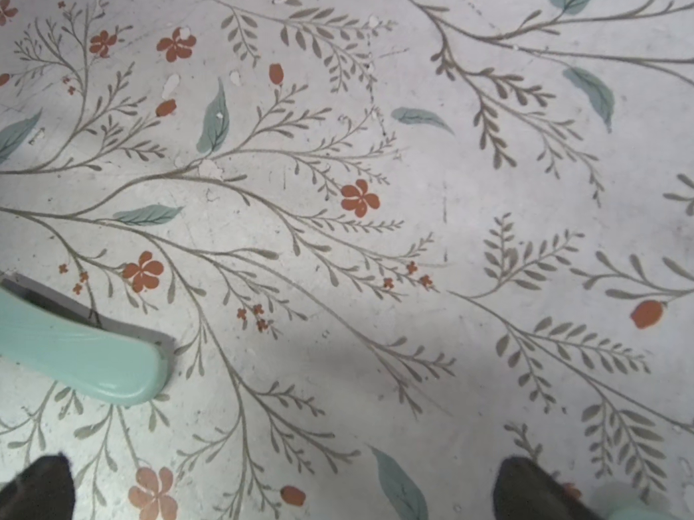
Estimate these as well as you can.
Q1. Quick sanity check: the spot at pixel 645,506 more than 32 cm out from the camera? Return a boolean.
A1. false

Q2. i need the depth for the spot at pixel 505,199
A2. 17.6 cm

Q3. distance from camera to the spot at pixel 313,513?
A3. 15.3 cm

